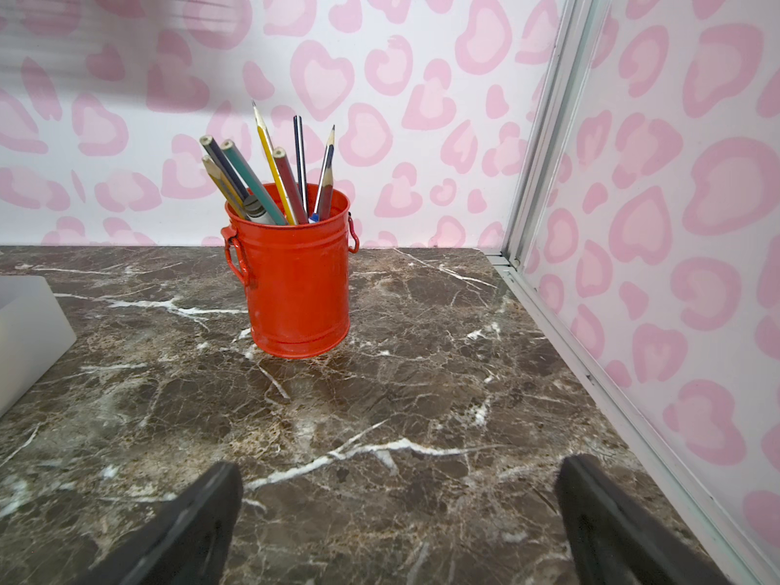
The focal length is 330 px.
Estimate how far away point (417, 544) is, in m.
0.181
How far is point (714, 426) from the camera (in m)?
0.273
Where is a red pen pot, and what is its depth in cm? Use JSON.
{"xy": [292, 271], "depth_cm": 24.4}
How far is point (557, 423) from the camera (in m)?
0.253
